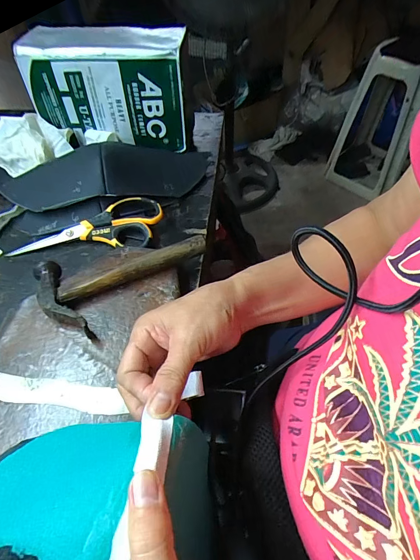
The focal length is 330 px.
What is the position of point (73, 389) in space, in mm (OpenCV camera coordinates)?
(-122, 98, 298)

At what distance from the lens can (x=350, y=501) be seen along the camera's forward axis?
19.1 cm

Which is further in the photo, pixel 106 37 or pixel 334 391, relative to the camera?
pixel 106 37

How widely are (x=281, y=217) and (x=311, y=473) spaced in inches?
53.74

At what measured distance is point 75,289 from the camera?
0.345 m

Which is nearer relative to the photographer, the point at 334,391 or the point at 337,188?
the point at 334,391

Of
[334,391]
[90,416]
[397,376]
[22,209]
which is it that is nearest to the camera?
[397,376]

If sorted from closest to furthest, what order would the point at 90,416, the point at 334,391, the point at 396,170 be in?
the point at 334,391 < the point at 90,416 < the point at 396,170

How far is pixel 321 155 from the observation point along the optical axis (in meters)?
1.687

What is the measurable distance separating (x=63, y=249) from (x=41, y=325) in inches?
4.95

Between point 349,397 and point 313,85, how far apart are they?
5.743 ft

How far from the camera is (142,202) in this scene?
1.492 ft

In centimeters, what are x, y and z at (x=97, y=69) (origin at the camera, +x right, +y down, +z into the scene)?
(-15.5, -29.1, 46.1)

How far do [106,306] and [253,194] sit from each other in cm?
132.2

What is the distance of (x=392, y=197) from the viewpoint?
302 mm

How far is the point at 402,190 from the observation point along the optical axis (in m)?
0.283

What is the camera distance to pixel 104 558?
16.1 centimetres

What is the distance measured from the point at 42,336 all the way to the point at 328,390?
0.271 meters

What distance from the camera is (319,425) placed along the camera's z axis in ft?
0.789

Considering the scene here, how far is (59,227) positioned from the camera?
45.3 cm

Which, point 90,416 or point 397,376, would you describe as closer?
point 397,376

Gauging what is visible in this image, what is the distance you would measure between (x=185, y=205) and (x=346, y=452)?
1.188 ft

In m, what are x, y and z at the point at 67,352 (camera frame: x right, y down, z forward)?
(-0.137, 0.070, 0.321)
